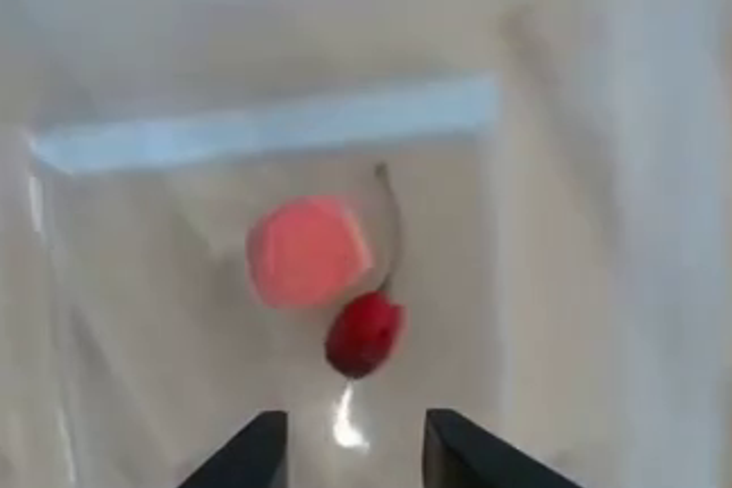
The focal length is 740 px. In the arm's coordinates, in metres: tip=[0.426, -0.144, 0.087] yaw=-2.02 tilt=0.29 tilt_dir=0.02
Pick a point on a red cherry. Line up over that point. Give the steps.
Red cherry: pixel (363, 332)
Where the gripper would land: (376, 360)
Offset right in the image ≈ -0.003 m
Offset up in the image ≈ 0.007 m
Image right, in the arm's axes = (cos(yaw), sin(yaw)) = (cos(-2.02), sin(-2.02)) = (-0.434, -0.901)
Image up, in the arm's axes = (-sin(yaw), cos(yaw)) = (0.901, -0.434)
Move = offset right × image right + offset up × image up = -0.003 × (-0.434, -0.901) + 0.007 × (0.901, -0.434) = (0.008, 0.000) m
Target = tip + move = (0.426, -0.144) + (0.008, 0.000) = (0.434, -0.144) m
Length of the move = √(0.008² + 0.000²) = 0.008 m
Lined up already (within 0.02 m)? 0.008 < 0.02, so yes
